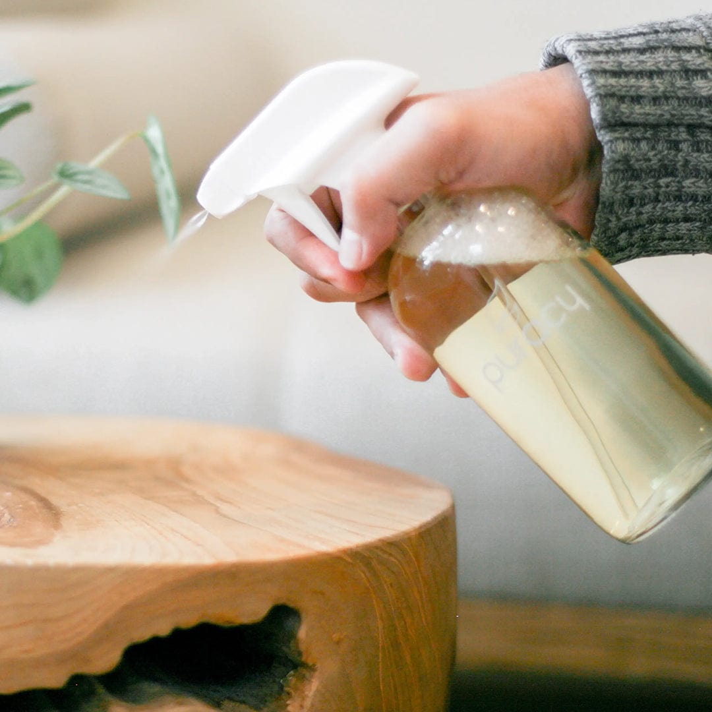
How long is it, the green plant leaf near column 162, row 177?
approx. 59mm
